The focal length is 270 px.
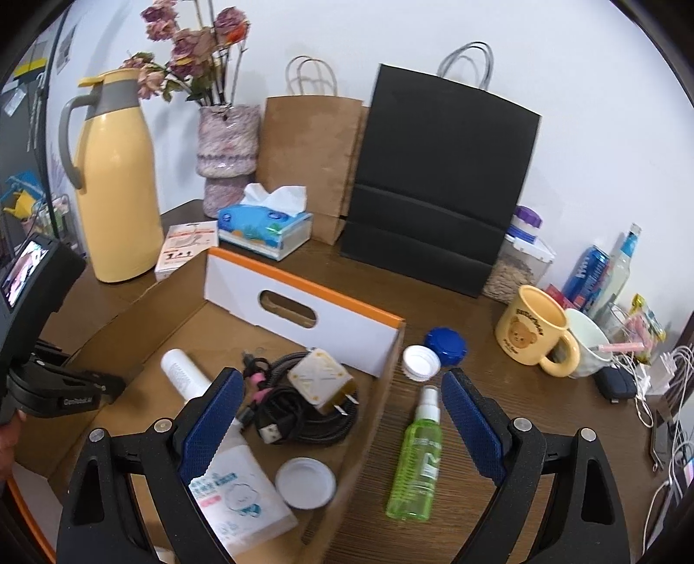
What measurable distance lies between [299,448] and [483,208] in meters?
0.380

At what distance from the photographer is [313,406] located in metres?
0.195

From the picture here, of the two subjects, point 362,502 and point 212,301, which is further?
point 212,301

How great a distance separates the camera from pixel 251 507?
11.1cm

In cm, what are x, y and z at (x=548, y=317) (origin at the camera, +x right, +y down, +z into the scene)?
(30.9, 3.4, 31.3)

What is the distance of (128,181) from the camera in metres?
0.240

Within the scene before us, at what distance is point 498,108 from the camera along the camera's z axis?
25.6cm

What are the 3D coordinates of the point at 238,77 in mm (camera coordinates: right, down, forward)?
(-224, -467, 400)

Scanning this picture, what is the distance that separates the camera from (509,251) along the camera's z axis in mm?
365

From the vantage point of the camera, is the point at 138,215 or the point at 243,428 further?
the point at 138,215

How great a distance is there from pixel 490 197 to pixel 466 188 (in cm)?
3.8

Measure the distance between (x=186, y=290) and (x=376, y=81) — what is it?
0.371 m

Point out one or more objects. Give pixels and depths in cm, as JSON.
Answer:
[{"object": "table", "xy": [538, 401], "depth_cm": 25.0}, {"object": "loose white lid", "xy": [306, 483], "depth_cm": 16.0}, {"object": "green spray bottle", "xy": [415, 460], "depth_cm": 16.7}]

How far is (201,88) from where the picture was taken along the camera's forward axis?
0.329 metres

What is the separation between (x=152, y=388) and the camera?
0.635 feet

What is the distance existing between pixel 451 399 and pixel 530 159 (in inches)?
14.64

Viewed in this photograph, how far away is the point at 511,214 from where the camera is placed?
32.8 centimetres

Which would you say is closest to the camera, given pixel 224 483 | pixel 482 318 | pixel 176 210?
pixel 224 483
